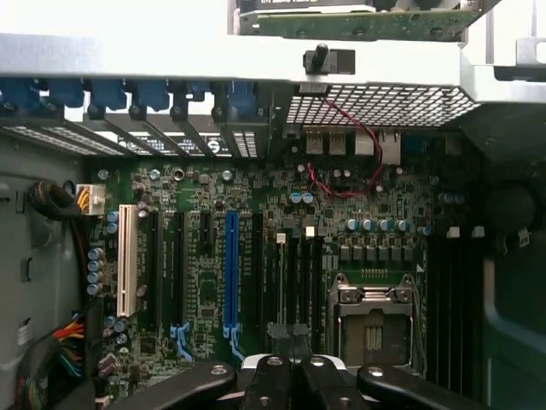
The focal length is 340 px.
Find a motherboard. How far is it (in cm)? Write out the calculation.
Location: (245, 249)
Edge pixels: (90, 278), (425, 253)
Span in pixels = √((425 − 90)² + (278 − 253)²) = 336 px
True span ≈ 27.0 cm
Depth = focal length × true span ÷ span in pixels = 340 × 27.0 ÷ 336 = 27.3 cm
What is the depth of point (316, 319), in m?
0.27
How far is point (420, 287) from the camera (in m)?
0.28
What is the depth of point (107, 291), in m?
0.27
